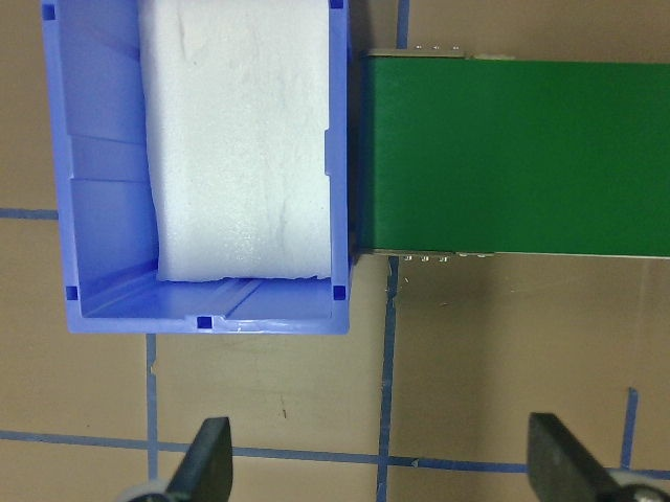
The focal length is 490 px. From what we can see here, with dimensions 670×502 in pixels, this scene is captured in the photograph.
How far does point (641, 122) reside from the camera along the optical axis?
1.214ft

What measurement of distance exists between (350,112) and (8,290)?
0.389m

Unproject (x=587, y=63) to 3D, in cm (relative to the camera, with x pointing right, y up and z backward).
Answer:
(18.8, 14.3, -36.5)

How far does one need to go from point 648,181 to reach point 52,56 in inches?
17.37

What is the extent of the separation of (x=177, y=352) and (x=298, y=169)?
0.740 ft

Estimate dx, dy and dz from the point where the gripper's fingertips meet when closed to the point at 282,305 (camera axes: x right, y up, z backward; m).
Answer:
(-0.055, 0.017, -0.214)

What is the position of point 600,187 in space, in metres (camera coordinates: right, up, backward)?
(0.205, 0.051, -0.378)

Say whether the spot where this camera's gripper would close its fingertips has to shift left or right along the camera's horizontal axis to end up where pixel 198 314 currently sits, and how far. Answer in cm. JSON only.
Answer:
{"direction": "left", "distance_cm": 11.2}

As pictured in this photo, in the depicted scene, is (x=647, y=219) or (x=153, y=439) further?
(x=153, y=439)

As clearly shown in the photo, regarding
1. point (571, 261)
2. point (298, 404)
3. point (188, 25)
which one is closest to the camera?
point (188, 25)

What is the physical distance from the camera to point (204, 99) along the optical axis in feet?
1.397

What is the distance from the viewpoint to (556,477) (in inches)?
4.93

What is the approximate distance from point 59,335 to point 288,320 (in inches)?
11.77

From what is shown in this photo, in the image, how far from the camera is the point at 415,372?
480 millimetres

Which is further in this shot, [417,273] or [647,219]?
[417,273]

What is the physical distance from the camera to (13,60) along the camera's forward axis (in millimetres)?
460

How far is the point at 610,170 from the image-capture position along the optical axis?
0.377 metres

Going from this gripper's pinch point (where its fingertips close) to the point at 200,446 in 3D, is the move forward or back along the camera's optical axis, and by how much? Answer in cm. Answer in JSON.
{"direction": "back", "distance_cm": 3.4}

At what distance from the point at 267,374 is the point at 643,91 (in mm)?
408

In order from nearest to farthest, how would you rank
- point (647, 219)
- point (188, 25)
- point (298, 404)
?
point (647, 219), point (188, 25), point (298, 404)

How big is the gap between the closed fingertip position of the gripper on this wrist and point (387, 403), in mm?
340

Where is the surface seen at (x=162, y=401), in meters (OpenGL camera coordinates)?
(-0.180, -0.153, -0.500)

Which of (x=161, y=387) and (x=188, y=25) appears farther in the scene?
(x=161, y=387)

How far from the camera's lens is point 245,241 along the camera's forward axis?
1.443 feet

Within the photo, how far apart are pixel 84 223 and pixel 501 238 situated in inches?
12.43

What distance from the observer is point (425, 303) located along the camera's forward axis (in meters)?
0.470

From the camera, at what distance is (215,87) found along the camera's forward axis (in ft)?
1.390
